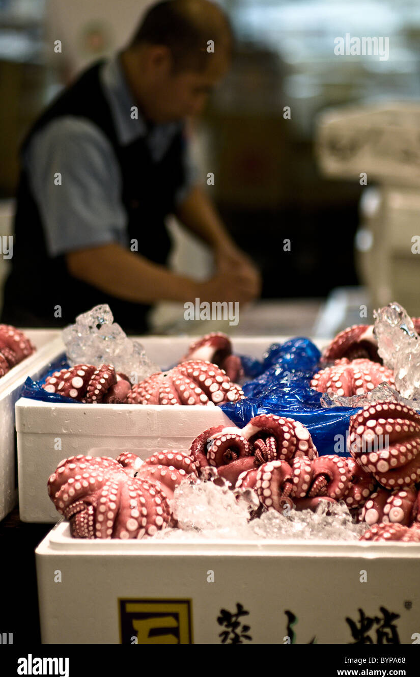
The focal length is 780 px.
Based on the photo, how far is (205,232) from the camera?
2.56 m

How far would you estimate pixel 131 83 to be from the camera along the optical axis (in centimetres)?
211

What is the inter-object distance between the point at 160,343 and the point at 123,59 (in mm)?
970

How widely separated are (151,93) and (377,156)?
1.29m

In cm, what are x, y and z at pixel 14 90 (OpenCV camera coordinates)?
(-106, -134, 421)

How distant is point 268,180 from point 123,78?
3.10 meters

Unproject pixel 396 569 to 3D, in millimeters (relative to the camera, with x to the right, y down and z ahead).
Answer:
(209, 258, 870)

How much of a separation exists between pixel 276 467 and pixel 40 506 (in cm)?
38

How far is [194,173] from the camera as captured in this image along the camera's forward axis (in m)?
2.52

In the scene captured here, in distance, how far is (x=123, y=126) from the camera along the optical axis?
211 centimetres

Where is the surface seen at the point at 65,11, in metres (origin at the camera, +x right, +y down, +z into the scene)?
(-0.66, -1.49, 3.54)

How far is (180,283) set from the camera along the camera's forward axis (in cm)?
219

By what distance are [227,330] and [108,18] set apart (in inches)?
61.3

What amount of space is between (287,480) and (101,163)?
1350 mm

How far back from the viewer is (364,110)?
3253mm

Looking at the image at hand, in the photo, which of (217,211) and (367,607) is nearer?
(367,607)

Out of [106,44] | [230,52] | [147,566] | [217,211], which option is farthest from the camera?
[217,211]

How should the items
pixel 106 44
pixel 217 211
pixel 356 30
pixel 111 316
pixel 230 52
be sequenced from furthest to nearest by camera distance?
pixel 217 211, pixel 356 30, pixel 106 44, pixel 230 52, pixel 111 316

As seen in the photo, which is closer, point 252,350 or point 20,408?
point 20,408

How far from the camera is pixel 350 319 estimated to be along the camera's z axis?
3.15 metres

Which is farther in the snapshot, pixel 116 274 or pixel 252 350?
pixel 116 274

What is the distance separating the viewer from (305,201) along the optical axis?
203 inches

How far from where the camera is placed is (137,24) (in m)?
3.33
